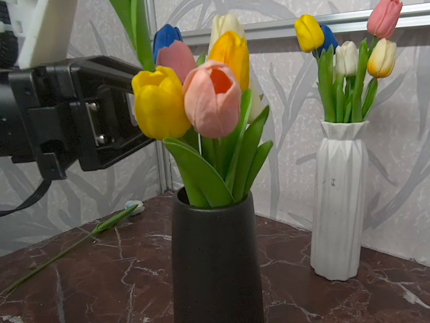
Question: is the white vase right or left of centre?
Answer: right

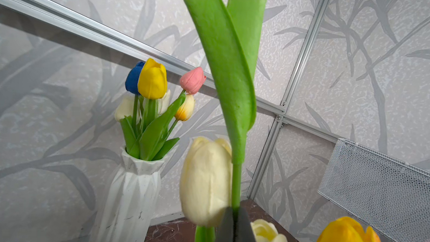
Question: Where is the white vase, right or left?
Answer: left

